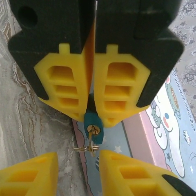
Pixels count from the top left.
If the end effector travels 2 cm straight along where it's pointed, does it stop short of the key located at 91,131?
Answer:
no
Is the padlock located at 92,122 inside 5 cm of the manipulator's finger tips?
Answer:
yes
